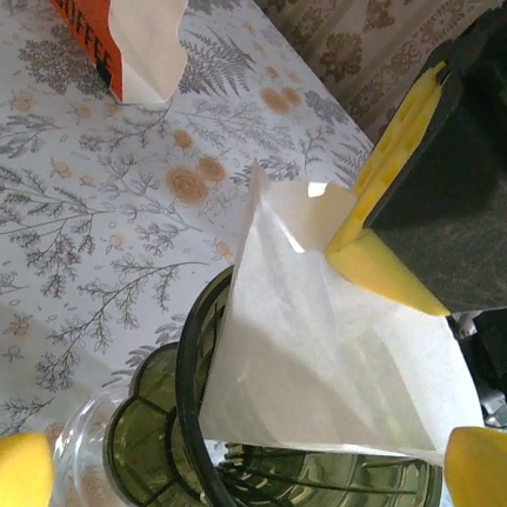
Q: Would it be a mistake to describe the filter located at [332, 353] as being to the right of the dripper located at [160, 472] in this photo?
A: no
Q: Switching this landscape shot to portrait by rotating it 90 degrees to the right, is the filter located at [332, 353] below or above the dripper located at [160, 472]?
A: below
